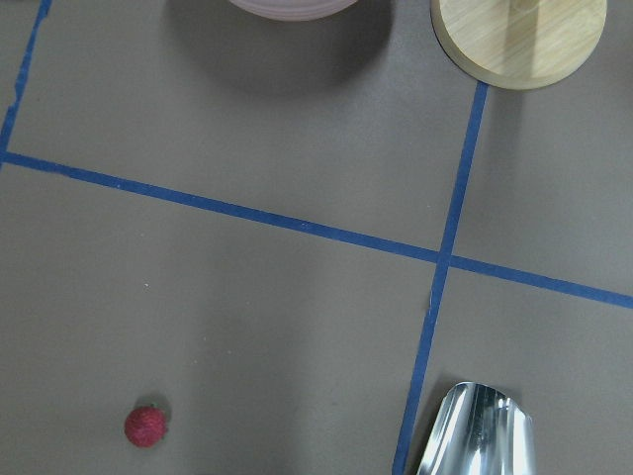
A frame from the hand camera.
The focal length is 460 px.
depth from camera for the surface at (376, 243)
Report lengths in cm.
38.9 centimeters.
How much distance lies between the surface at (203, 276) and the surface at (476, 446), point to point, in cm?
26.0 centimeters.
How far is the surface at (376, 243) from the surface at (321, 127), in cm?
11.2 centimeters.
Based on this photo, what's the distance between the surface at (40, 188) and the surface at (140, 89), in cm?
12.4 centimeters.
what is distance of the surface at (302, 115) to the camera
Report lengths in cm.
40.0 centimeters.
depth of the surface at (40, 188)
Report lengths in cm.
40.0 centimeters.
